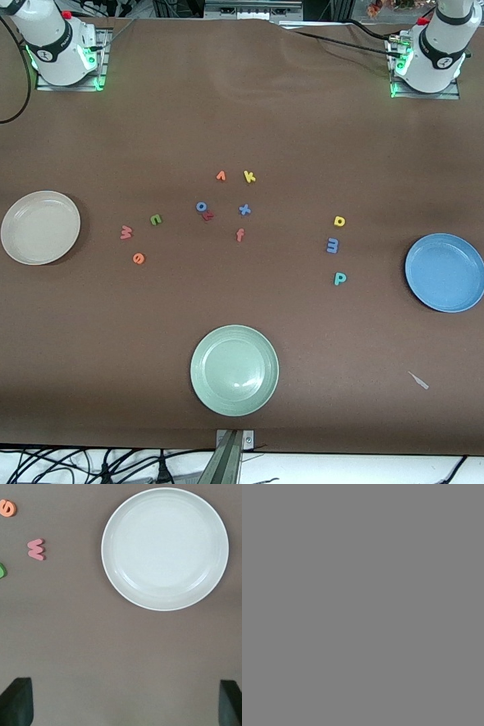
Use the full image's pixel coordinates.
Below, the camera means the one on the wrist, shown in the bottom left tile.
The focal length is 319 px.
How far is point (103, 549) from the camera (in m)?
0.50
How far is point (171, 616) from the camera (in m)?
0.56
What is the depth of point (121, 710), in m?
0.62
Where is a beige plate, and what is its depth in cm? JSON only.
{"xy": [165, 549], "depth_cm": 51.5}
